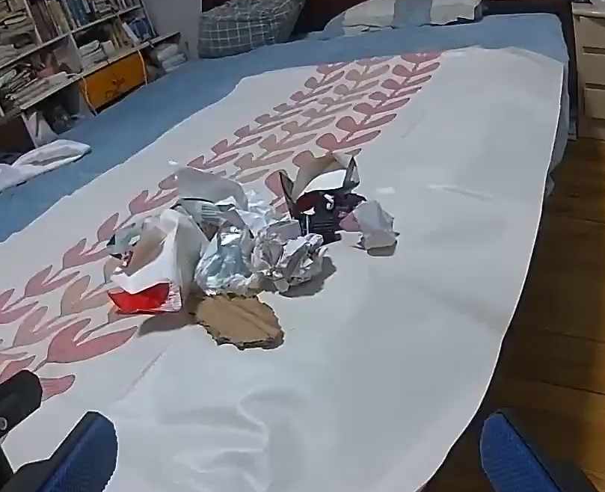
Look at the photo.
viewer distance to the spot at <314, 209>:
461 mm
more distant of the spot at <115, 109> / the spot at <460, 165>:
the spot at <115, 109>
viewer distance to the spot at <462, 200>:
471 mm
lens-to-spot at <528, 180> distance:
489 mm
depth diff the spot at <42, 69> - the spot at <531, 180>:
1866 mm
